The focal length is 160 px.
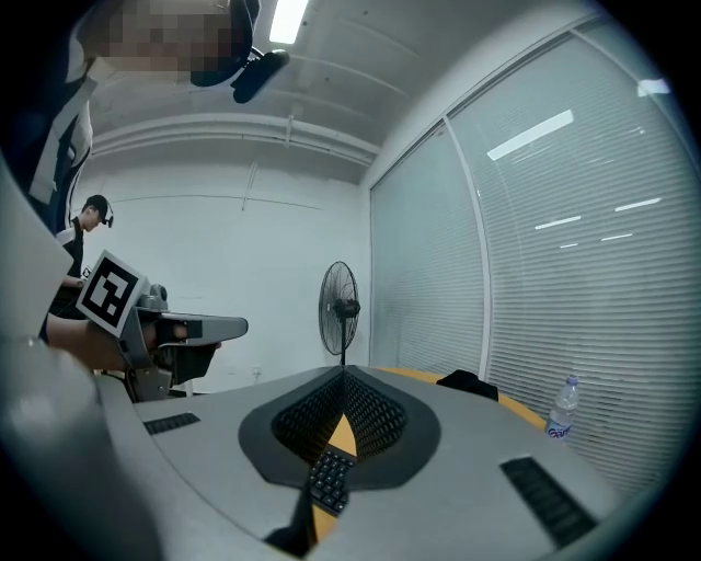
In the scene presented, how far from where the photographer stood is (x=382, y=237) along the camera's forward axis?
4.955 feet

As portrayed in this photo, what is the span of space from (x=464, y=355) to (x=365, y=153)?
2121 millimetres

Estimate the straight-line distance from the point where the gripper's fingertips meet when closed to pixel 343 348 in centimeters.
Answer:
132.3

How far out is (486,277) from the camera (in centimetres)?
65.3

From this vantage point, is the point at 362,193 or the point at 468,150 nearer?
the point at 468,150

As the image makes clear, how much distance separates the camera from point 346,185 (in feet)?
6.293

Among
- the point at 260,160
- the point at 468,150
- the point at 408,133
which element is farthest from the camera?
the point at 260,160

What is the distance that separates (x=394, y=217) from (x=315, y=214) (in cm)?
86.9

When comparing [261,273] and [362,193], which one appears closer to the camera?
[261,273]

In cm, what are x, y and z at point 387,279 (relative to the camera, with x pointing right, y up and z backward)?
(32.7, 3.0, -141.3)

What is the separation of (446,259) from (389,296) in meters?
0.596

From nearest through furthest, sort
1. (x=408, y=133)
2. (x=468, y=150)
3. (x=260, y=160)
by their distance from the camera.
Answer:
(x=468, y=150) < (x=408, y=133) < (x=260, y=160)

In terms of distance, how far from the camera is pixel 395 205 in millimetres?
1337

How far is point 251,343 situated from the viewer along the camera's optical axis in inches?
52.97

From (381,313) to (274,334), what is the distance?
101.5 centimetres

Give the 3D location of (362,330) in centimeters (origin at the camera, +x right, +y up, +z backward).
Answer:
(12.4, -46.9, -161.2)

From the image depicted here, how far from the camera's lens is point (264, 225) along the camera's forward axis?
58.96 inches

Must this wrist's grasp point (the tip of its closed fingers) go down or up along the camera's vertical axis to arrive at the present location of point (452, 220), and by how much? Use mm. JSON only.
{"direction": "up", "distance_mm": 420}

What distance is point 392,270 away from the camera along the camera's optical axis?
4.442 feet

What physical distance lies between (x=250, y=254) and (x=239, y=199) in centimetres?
61.8

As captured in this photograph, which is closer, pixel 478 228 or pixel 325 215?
pixel 478 228

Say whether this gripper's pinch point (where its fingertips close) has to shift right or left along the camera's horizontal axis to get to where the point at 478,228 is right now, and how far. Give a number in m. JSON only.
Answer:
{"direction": "right", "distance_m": 0.658}

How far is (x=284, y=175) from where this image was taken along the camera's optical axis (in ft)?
5.308

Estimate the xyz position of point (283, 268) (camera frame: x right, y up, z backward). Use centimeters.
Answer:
(-64.2, 14.0, -153.0)

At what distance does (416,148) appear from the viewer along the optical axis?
3.540ft

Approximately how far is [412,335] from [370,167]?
189.7 cm

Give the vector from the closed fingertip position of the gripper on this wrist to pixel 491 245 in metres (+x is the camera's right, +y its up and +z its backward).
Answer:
(0.682, 0.232, -0.530)
